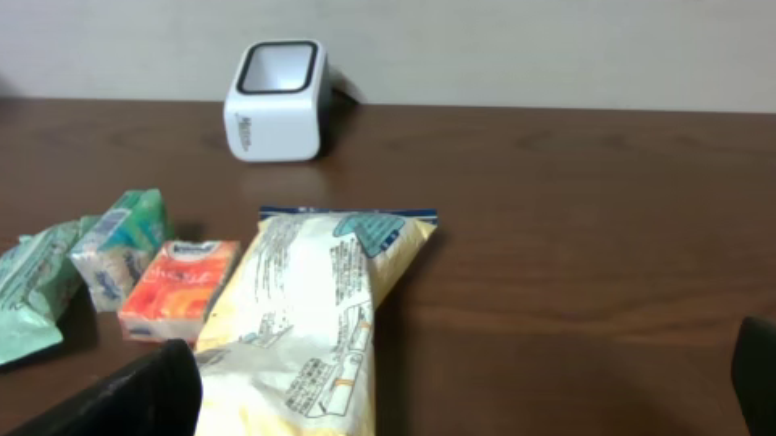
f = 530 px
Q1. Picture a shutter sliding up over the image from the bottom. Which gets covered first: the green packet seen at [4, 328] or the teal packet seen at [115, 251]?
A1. the green packet

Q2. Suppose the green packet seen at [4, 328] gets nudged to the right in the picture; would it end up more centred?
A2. yes

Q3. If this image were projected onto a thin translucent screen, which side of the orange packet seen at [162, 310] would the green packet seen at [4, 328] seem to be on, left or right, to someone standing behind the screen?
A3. right

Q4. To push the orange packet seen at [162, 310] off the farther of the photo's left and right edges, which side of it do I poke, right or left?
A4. left

